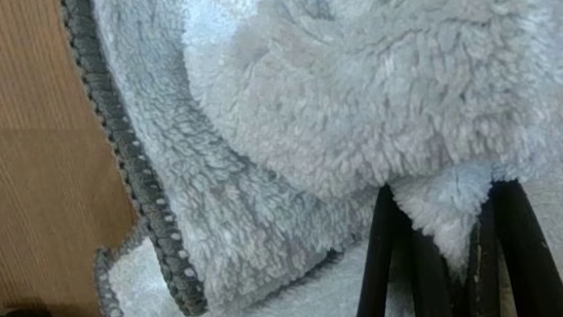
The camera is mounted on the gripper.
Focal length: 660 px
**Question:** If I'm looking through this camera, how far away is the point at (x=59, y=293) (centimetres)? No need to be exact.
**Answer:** 55 cm

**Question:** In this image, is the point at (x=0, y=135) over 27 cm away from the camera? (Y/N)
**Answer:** Y

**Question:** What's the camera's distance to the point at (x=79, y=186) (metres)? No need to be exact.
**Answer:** 0.52 m

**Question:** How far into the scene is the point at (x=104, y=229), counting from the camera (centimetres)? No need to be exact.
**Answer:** 52 cm

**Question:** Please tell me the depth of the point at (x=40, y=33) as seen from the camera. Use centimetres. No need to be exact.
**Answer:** 48 cm

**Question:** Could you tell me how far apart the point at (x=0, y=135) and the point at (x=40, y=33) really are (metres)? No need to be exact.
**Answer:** 0.08 m

